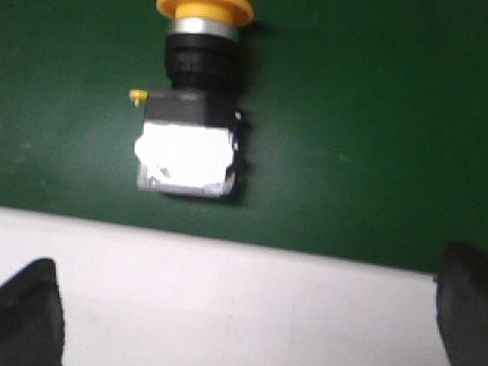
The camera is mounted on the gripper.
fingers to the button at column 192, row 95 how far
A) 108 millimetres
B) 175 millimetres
A)
